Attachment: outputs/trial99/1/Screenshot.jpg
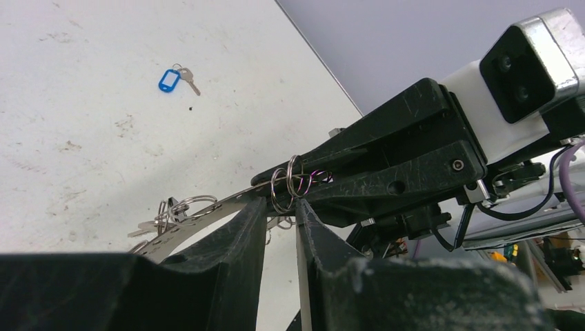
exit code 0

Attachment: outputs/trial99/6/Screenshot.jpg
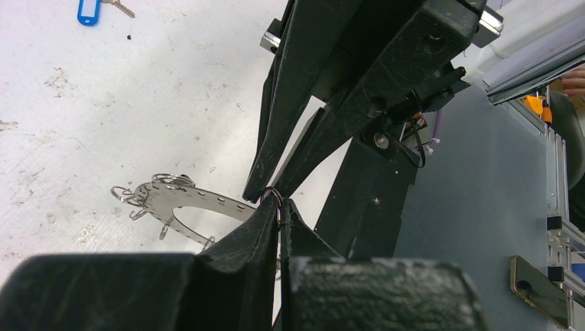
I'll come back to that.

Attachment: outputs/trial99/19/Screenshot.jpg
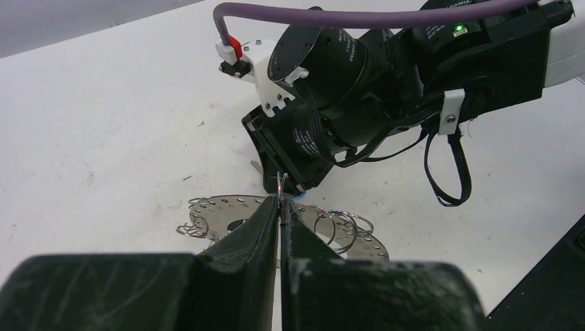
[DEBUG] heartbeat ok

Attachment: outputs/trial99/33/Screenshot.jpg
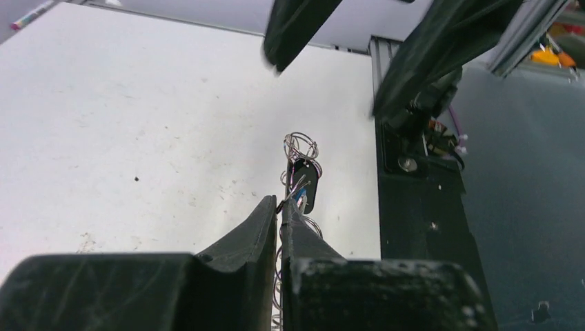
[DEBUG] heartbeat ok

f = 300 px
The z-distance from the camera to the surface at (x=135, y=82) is 53 cm.
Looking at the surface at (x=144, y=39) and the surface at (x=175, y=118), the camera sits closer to the surface at (x=175, y=118).
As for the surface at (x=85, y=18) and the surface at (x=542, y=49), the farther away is the surface at (x=542, y=49).
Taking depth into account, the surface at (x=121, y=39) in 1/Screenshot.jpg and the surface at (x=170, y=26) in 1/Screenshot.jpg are 10 cm apart.
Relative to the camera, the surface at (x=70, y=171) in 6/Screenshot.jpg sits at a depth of 31 cm.
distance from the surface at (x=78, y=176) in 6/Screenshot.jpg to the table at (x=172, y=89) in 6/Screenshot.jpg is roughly 15 cm
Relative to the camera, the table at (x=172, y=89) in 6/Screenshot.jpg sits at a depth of 38 cm.
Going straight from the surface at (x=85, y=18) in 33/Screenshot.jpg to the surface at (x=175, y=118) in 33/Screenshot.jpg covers 38 cm.
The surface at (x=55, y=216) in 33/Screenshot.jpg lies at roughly 36 cm from the camera.
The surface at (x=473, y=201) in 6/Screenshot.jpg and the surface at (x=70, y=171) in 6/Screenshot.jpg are 64 cm apart.
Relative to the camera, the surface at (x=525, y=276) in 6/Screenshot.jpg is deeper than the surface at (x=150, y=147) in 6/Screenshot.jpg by 20 cm.
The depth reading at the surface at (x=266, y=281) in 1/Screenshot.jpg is 42 cm.
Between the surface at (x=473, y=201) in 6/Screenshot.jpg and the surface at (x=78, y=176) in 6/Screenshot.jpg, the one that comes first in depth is the surface at (x=78, y=176) in 6/Screenshot.jpg.
